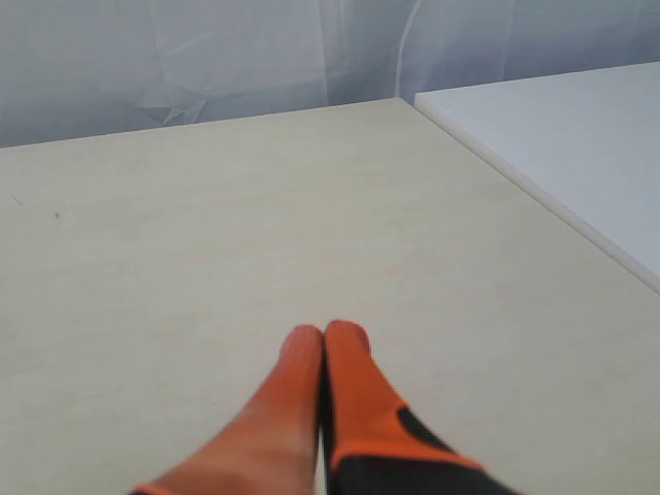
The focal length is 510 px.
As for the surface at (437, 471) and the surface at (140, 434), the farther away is the surface at (140, 434).
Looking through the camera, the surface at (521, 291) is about 15.5 inches away.
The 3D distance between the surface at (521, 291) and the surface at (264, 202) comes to 9.6 inches.
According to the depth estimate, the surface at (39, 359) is 12.8 inches from the camera.
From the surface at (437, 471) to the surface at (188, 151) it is 22.0 inches.
